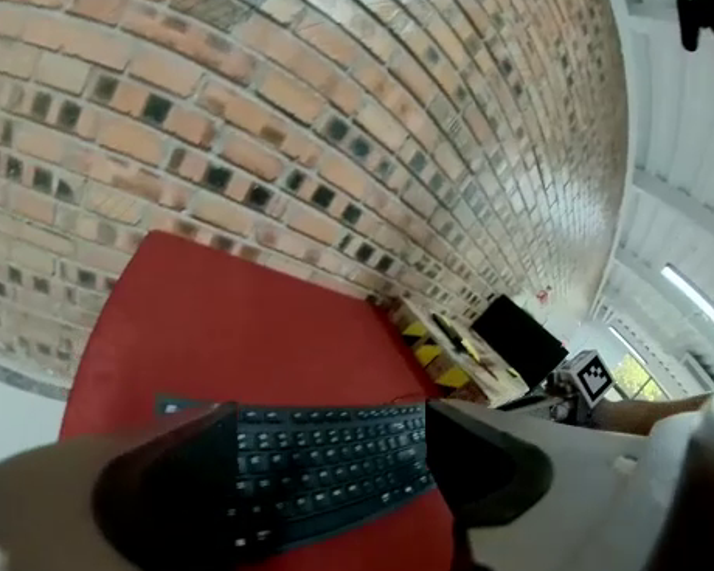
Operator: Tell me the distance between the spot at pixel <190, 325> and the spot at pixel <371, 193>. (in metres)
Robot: 0.425m
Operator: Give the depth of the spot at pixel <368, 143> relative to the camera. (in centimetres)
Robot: 42.5cm
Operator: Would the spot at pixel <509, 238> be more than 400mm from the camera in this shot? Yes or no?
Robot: yes
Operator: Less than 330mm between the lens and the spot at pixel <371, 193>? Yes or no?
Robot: no
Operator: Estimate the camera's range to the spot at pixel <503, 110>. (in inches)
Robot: 19.3in
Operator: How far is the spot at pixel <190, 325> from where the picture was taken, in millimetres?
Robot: 244mm
